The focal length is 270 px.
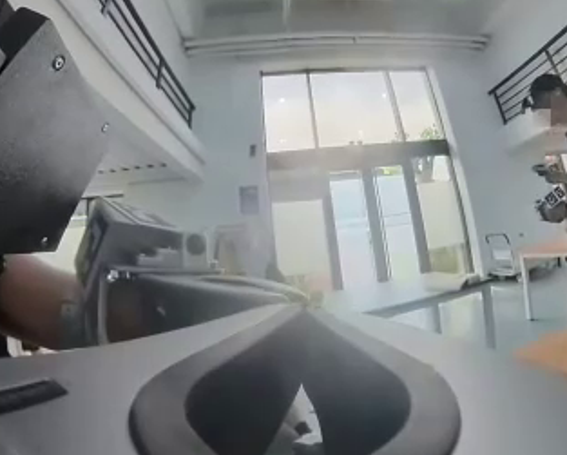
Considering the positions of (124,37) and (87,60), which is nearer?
(87,60)

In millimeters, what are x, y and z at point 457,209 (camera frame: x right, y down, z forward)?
(4353, -300, 6143)

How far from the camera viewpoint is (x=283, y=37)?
5316 mm

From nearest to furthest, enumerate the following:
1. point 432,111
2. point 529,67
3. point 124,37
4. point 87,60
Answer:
1. point 87,60
2. point 124,37
3. point 529,67
4. point 432,111

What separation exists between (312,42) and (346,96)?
1.646 metres

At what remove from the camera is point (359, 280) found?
6.115m

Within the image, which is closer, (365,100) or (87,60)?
(87,60)

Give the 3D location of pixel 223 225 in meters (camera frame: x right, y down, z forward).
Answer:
(-1.236, -0.019, 5.691)

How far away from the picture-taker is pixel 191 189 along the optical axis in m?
5.799

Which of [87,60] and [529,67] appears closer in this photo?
[87,60]

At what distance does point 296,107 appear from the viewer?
6.263 meters

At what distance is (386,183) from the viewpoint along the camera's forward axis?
6.222 meters

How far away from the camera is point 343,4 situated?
18.197ft

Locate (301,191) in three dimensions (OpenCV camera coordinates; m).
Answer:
(0.409, -0.816, 6.201)

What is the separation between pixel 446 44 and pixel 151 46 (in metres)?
7.331

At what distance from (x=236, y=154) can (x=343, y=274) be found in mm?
3571

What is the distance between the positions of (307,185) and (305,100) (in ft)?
7.209

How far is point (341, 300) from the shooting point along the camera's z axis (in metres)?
2.709

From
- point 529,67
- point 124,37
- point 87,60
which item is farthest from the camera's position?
point 529,67

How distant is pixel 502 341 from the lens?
274.9 cm

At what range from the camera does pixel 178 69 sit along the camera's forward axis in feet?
17.268

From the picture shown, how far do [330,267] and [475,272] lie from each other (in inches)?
139.37

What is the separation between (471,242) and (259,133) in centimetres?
573.2
